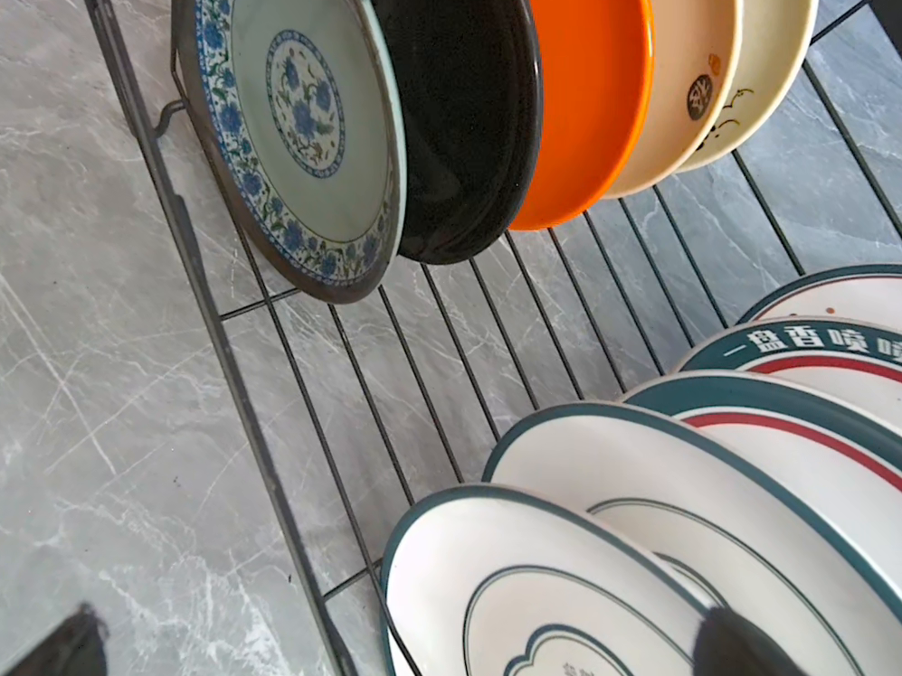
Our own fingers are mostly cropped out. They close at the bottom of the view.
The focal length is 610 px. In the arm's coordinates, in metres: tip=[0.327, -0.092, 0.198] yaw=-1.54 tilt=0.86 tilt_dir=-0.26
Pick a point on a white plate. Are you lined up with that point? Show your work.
White plate: at (614, 462)
Going straight down, the gripper lands at: (259, 577)
Gap right in the picture ≈ 0.093 m
Gap up in the picture ≈ 0.035 m
Picture right, in the arm's axes = (cos(yaw), sin(yaw)) = (cos(-1.54), sin(-1.54)) = (0.031, -1.000)
Picture up, in the arm's axes = (-sin(yaw), cos(yaw)) = (1.000, 0.031)
Move = gap right * picture right + gap up * picture up = 0.093 * (0.031, -1.000) + 0.035 * (1.000, 0.031) = (0.038, -0.092) m
Target = tip + move = (0.327, -0.092) + (0.038, -0.092) = (0.365, -0.184) m
Length of the move = sqrt(0.038^2 + (-0.092)^2) = 0.100 m
Lined up (within 0.02 m)? 0.100 >= 0.02, so no
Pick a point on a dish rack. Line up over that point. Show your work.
Dish rack: at (560, 319)
Going straight down, the gripper lands at: (259, 577)
Gap right in the picture ≈ 0.157 m
Gap up in the picture ≈ 0.122 m
Picture right, in the arm's axes = (cos(yaw), sin(yaw)) = (cos(-1.54), sin(-1.54)) = (0.031, -1.000)
Picture up, in the arm's axes = (-sin(yaw), cos(yaw)) = (1.000, 0.031)
Move = gap right * picture right + gap up * picture up = 0.157 * (0.031, -1.000) + 0.122 * (1.000, 0.031) = (0.127, -0.153) m
Target = tip + move = (0.327, -0.092) + (0.127, -0.153) = (0.454, -0.245) m
Length of the move = sqrt(0.127^2 + (-0.153)^2) = 0.199 m
Lined up already (within 0.02 m)? 0.199 >= 0.02, so no
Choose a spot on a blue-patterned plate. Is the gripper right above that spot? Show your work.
Blue-patterned plate: at (289, 78)
Going straight down, the gripper lands at: (259, 577)
Gap right in the picture ≈ -0.011 m, after correcting for the viewing angle (in raw pixels, the point is right of the landing spot)
Gap up in the picture ≈ 0.174 m
Picture right, in the arm's axes = (cos(yaw), sin(yaw)) = (cos(-1.54), sin(-1.54)) = (0.031, -1.000)
Picture up, in the arm's axes = (-sin(yaw), cos(yaw)) = (1.000, 0.031)
Move = gap right * picture right + gap up * picture up = -0.011 * (0.031, -1.000) + 0.174 * (1.000, 0.031) = (0.174, 0.016) m
Target = tip + move = (0.327, -0.092) + (0.174, 0.016) = (0.501, -0.076) m
Length of the move = sqrt(0.174^2 + 0.016^2) = 0.175 m
Lined up (within 0.02 m)? 0.175 >= 0.02, so no
